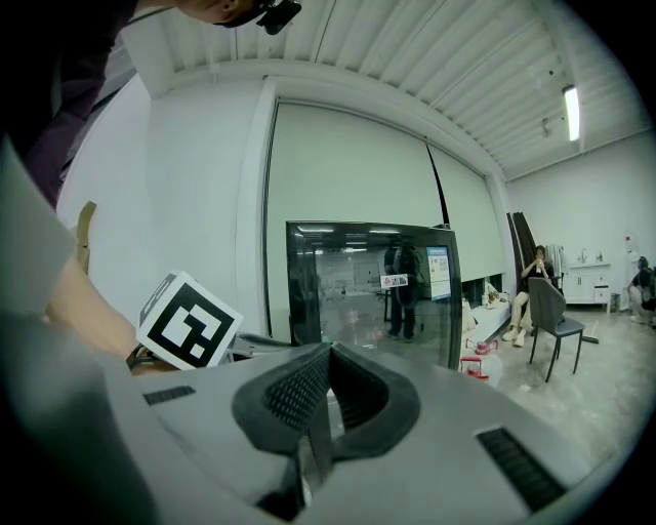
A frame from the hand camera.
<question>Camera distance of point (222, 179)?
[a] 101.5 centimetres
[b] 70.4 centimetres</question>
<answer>b</answer>
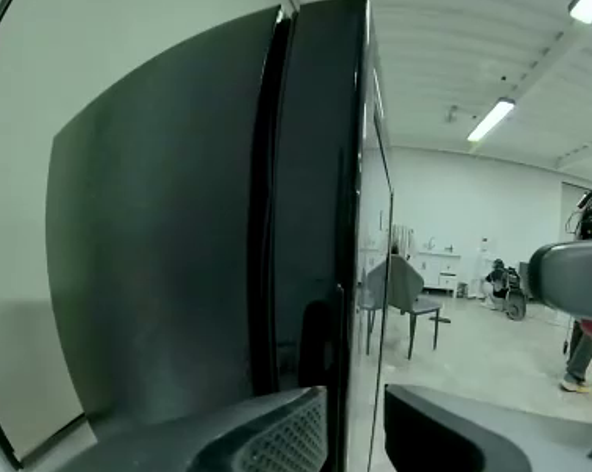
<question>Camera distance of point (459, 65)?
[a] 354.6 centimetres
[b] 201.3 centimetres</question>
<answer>b</answer>
